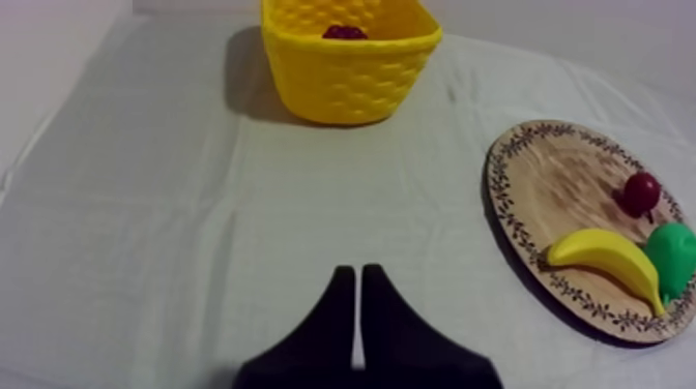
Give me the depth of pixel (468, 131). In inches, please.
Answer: Approximately 18.6 in.
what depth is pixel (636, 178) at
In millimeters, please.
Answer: It's roughly 400 mm from the lens.
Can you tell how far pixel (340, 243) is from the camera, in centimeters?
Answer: Its depth is about 34.2 cm.
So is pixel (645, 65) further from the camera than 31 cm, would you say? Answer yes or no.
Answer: yes
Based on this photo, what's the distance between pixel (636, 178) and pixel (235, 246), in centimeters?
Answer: Straight line: 46.1 cm.
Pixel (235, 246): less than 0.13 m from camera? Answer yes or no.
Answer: no
